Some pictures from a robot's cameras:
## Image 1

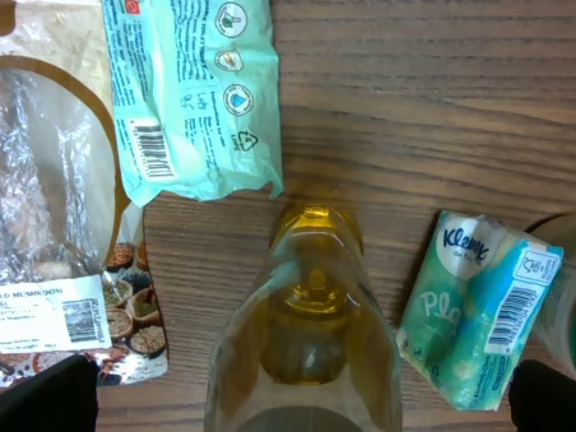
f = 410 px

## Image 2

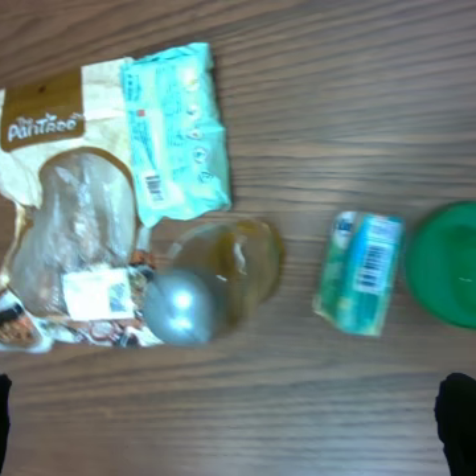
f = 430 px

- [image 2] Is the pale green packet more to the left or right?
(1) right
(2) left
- 1
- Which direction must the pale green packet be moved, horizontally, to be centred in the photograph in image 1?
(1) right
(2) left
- 1
